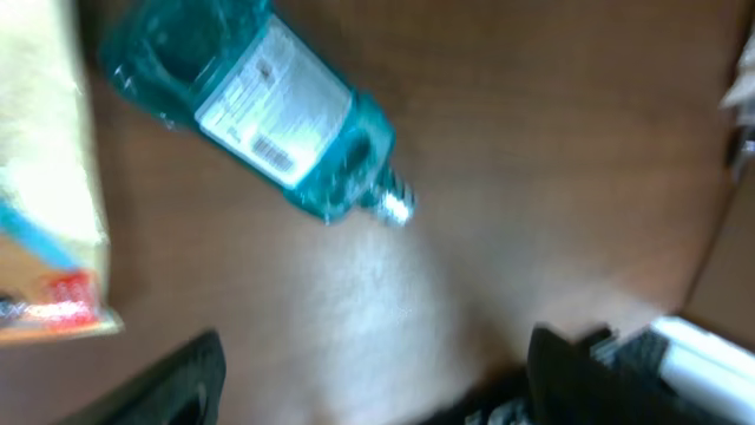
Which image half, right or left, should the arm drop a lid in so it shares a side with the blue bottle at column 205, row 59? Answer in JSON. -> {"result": "left"}
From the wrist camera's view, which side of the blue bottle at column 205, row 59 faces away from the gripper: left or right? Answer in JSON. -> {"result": "left"}
